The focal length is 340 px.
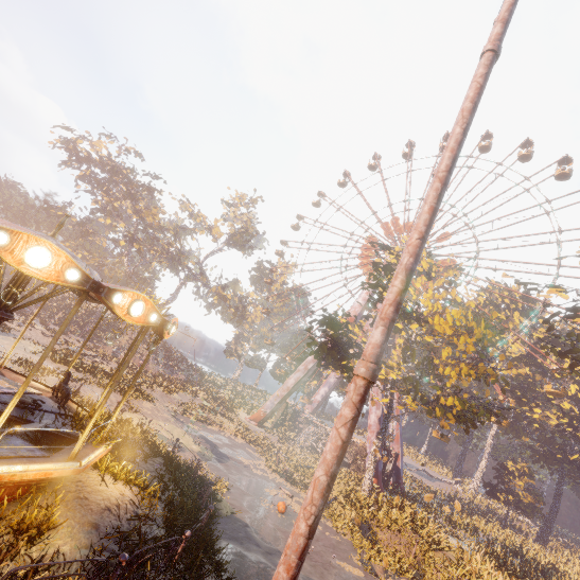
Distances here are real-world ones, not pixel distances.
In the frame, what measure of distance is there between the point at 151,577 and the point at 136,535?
1.15m

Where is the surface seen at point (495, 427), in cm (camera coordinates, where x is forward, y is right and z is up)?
(6189, 3809, -2556)

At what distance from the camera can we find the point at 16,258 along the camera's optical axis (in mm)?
5696

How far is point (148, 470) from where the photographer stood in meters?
11.5

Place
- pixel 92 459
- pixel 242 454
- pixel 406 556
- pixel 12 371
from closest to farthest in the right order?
1. pixel 92 459
2. pixel 12 371
3. pixel 406 556
4. pixel 242 454

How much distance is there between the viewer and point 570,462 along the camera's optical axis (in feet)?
131

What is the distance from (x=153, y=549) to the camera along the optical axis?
719 cm

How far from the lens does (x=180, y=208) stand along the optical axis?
5495 centimetres

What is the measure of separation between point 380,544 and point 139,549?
15.2 m

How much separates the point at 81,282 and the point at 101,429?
6.06m

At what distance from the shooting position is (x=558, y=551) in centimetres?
4121

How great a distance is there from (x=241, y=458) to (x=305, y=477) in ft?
15.2

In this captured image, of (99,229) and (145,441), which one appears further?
(99,229)

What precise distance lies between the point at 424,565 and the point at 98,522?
16.7 meters

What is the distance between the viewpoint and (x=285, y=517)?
15.6 meters

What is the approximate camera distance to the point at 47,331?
118 ft

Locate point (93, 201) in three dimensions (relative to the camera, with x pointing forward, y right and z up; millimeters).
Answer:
(49371, -28199, 12601)

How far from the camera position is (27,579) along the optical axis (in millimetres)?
4757

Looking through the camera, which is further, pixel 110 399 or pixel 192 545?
pixel 110 399

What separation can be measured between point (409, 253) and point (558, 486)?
58316 mm

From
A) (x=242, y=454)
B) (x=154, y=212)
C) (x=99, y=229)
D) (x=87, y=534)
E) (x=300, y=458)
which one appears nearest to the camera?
(x=87, y=534)

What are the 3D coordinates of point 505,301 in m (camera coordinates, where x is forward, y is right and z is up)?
(59.64, 38.11, -2.14)

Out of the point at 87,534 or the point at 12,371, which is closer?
the point at 87,534
